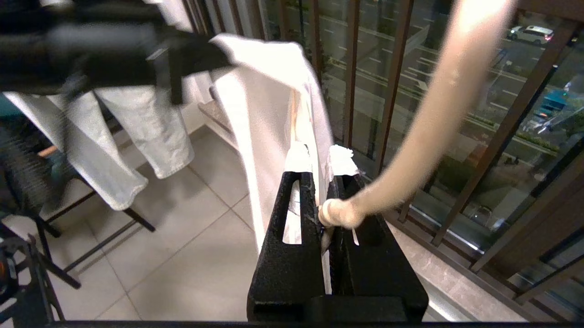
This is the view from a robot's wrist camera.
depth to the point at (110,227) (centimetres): 155.9
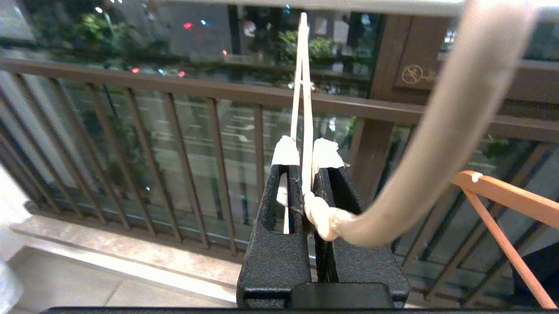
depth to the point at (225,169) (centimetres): 95.7
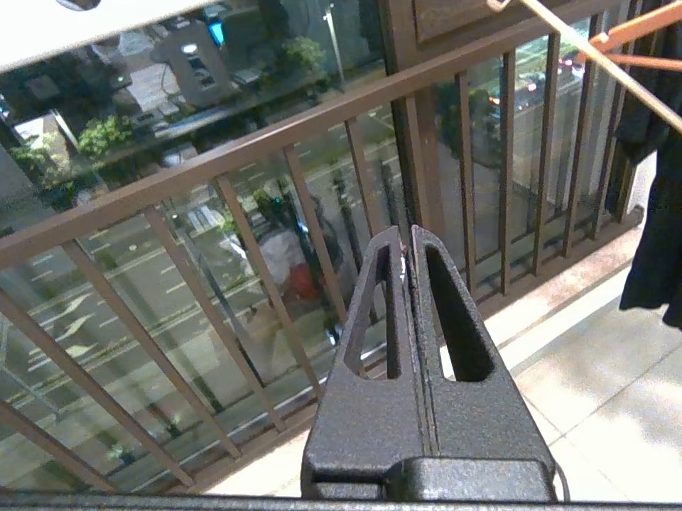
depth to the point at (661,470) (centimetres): 120.7
